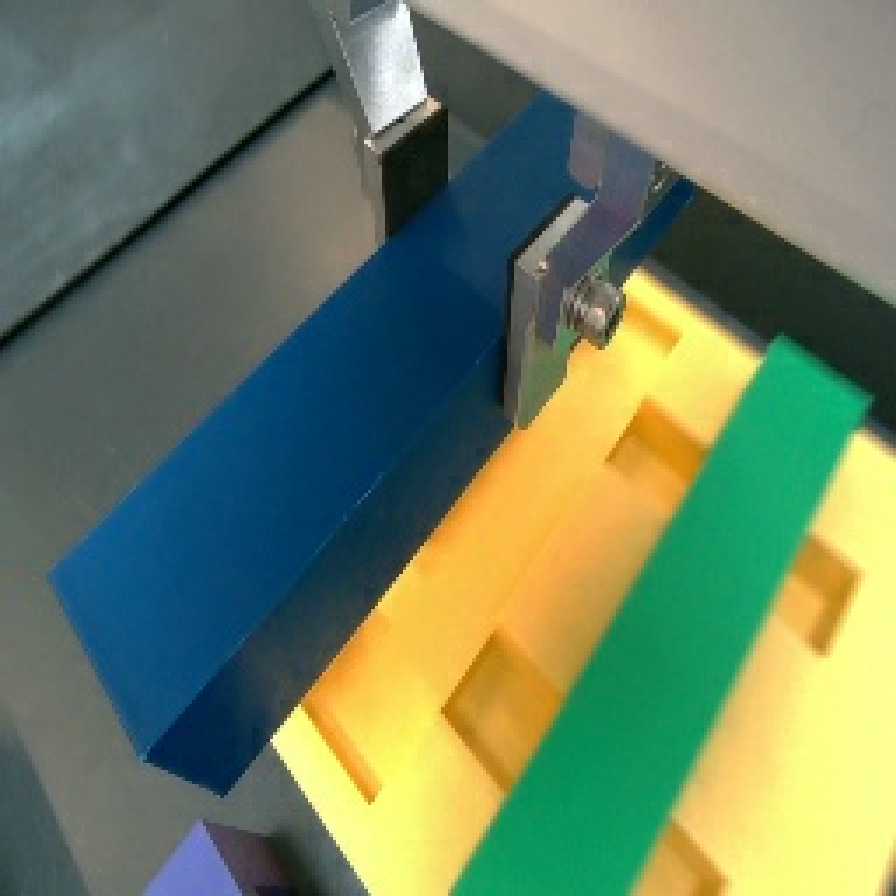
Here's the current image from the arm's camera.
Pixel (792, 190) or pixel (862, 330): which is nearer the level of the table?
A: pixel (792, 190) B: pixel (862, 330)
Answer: B
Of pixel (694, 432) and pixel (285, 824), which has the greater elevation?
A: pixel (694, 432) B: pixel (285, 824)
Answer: A
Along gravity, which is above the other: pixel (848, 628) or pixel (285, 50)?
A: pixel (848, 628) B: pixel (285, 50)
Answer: A
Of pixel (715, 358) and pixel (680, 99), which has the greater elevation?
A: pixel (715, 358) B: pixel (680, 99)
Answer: B
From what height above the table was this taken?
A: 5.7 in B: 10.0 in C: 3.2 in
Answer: B
